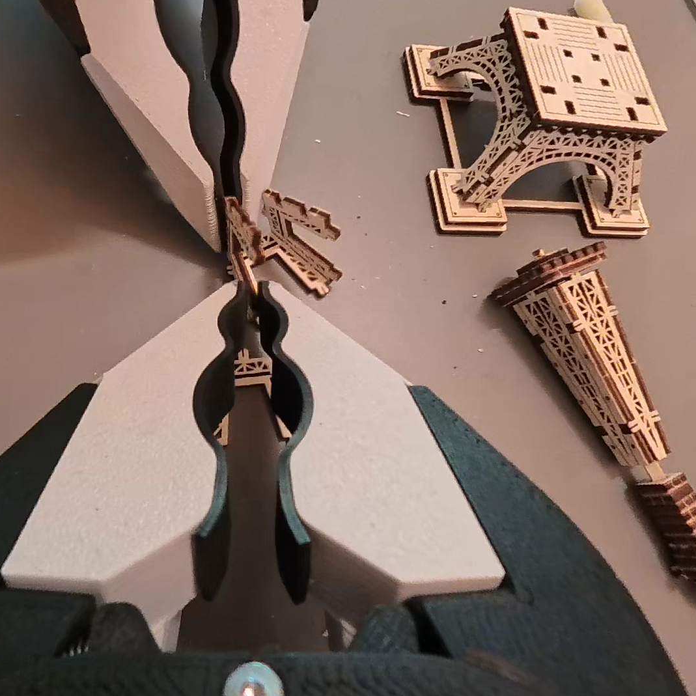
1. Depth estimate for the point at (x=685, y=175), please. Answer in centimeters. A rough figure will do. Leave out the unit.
24
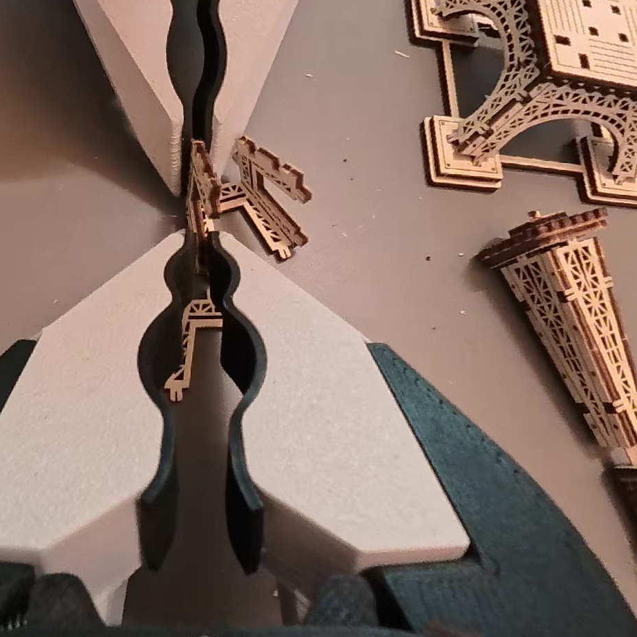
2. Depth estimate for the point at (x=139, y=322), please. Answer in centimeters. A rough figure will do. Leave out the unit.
9
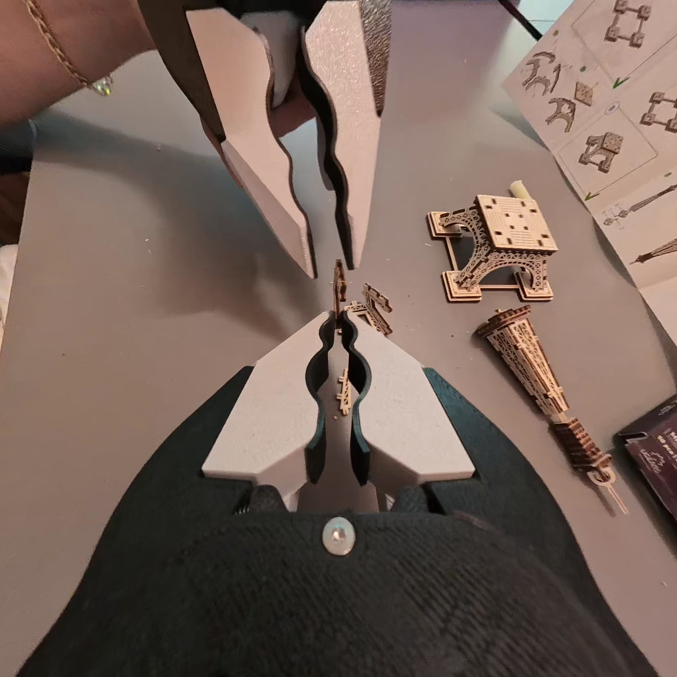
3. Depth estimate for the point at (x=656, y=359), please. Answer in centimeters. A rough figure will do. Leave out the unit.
21
